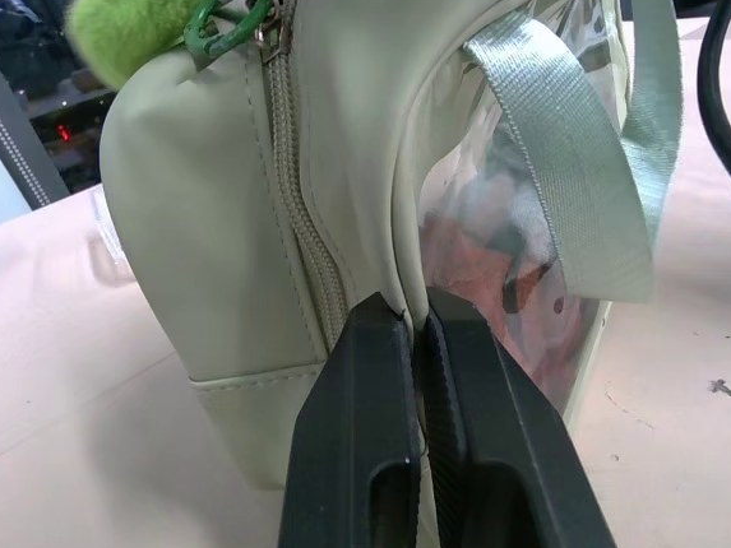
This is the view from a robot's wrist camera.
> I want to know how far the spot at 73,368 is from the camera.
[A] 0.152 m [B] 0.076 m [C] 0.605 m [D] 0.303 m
[D] 0.303 m
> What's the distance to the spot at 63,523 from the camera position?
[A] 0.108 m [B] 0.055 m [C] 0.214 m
[C] 0.214 m
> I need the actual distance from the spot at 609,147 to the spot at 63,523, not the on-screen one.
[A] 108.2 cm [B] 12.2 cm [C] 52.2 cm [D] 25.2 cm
[D] 25.2 cm
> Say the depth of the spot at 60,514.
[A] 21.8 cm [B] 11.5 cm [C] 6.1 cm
[A] 21.8 cm
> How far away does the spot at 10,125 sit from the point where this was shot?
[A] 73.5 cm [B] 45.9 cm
[A] 73.5 cm
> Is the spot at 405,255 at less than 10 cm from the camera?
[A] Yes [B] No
[A] Yes
